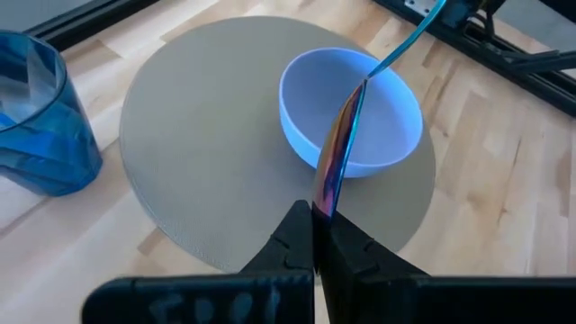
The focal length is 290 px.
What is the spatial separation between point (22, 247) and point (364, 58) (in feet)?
1.201

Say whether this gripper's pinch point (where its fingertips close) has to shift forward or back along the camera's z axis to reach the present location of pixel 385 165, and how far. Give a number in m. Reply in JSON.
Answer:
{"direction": "forward", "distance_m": 0.147}

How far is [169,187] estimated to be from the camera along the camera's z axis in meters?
0.285

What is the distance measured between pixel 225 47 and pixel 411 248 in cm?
34.0

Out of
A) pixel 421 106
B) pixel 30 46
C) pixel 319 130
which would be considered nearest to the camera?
pixel 30 46

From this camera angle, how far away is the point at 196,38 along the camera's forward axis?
389 mm

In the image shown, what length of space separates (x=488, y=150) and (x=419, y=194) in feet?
0.492

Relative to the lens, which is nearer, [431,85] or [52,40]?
[52,40]

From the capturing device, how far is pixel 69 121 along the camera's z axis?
0.207m

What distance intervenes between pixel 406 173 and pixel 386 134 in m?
0.059

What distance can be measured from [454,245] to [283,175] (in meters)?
0.206

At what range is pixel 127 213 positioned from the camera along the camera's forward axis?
0.870 ft

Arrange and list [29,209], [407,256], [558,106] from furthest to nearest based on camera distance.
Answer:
[558,106] > [407,256] > [29,209]

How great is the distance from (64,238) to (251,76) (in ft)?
0.861

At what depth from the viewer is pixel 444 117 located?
419 millimetres

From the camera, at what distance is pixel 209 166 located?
304 millimetres

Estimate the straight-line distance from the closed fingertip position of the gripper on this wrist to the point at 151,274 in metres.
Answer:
0.202

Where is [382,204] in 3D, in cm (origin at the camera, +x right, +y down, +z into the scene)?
(10.4, 4.5, 32.7)

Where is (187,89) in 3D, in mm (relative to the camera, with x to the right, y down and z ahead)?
(-122, -89, 345)

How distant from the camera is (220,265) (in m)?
0.261

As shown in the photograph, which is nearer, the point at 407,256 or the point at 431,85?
the point at 407,256

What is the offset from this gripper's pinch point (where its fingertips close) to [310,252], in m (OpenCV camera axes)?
(-0.005, 0.002, -0.041)

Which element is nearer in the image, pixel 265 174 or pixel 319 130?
pixel 265 174

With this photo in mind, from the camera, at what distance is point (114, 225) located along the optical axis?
258 millimetres

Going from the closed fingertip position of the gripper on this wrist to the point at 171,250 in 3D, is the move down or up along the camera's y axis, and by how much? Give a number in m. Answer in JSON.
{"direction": "down", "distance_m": 0.058}

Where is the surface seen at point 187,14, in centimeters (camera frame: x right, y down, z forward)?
(-14.5, -21.1, 40.8)

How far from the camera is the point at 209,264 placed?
26.0 centimetres
